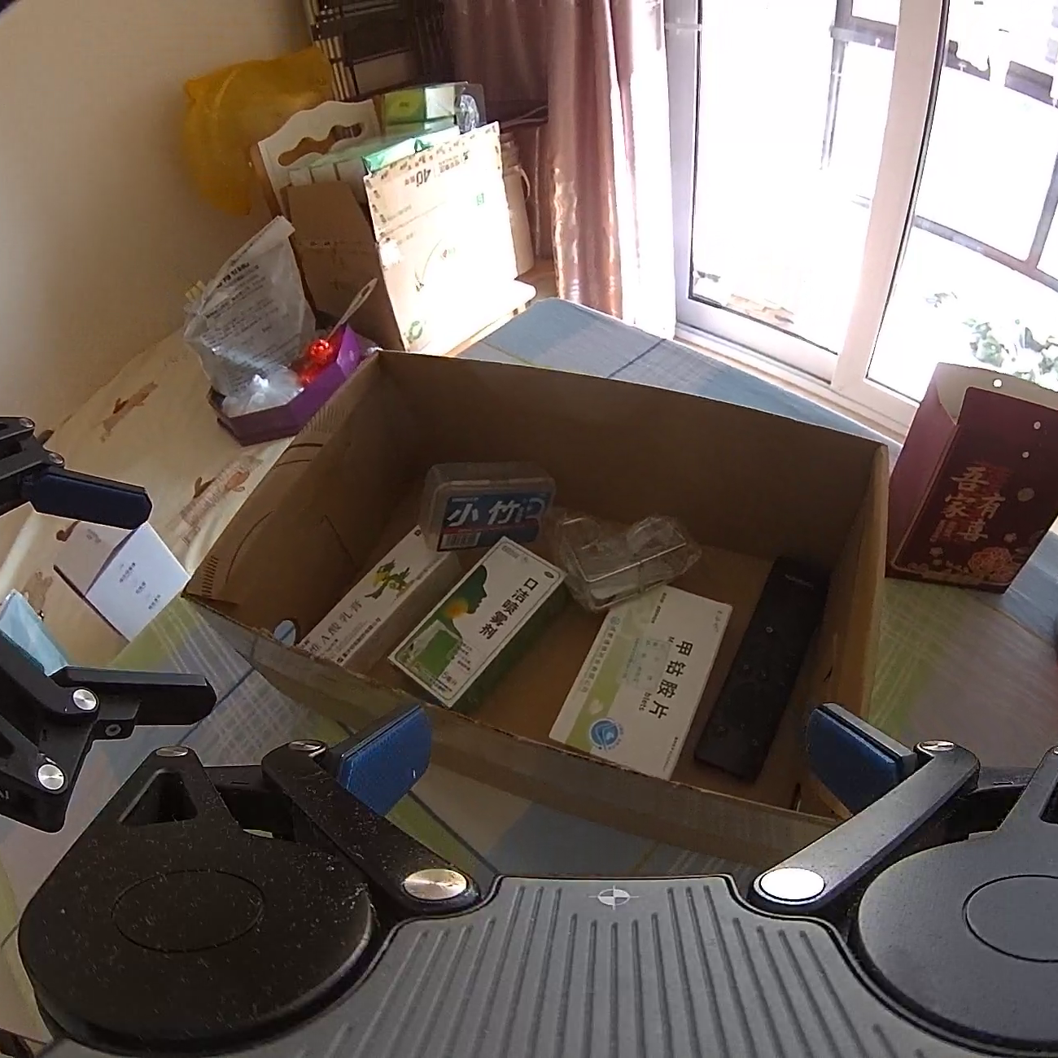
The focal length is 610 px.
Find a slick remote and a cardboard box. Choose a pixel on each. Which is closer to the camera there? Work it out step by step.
Slick remote: pixel (766, 668), depth ≈ 35.9 cm
Cardboard box: pixel (872, 587), depth ≈ 26.0 cm
Depths: 26.0 < 35.9
Closer to the camera: cardboard box
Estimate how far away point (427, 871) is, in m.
0.060
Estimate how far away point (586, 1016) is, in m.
0.041
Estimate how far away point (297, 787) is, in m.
0.075
